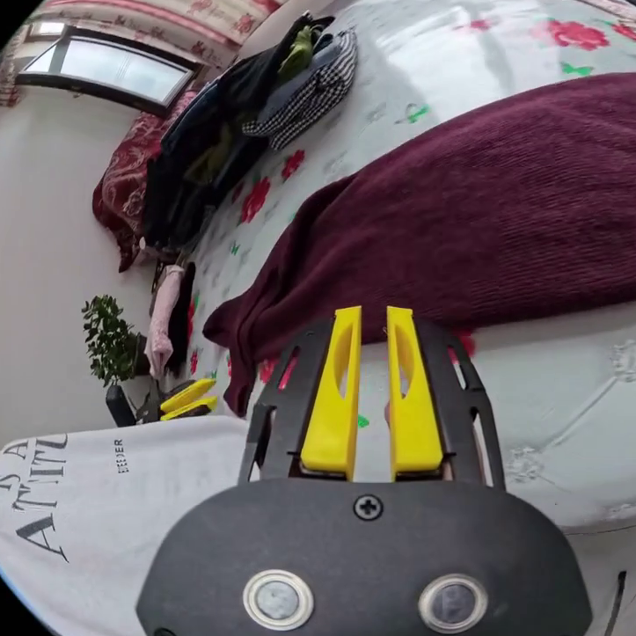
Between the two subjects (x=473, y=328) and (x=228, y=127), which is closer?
(x=473, y=328)

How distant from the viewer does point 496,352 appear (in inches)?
5.97

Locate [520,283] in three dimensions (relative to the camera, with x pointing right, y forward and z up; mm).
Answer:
(135, 130, 24)

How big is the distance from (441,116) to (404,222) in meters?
0.156

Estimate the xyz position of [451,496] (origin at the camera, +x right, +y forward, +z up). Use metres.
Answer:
(0.028, 0.041, -0.040)

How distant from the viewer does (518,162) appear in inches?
5.16

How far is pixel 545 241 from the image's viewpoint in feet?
0.383

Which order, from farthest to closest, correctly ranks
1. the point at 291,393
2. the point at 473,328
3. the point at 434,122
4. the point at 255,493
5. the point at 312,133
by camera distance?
the point at 312,133, the point at 434,122, the point at 473,328, the point at 291,393, the point at 255,493

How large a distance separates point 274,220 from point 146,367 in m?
0.803

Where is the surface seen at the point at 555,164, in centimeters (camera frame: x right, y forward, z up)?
(17.4, 10.8, 12.0)

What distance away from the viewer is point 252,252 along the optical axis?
1.555 ft

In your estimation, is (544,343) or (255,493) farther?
(544,343)

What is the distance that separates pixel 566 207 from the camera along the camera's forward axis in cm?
10.4

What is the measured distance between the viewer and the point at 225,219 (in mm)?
665

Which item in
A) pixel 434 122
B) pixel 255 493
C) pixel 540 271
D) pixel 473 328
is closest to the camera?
pixel 255 493

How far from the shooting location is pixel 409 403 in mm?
71

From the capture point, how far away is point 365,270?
0.238 m

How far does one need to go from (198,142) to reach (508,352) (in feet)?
2.291

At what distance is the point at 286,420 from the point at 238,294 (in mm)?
450

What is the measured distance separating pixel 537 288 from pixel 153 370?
3.035ft

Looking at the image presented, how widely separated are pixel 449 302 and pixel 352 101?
0.408 metres

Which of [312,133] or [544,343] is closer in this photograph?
[544,343]

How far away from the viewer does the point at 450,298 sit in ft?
0.551
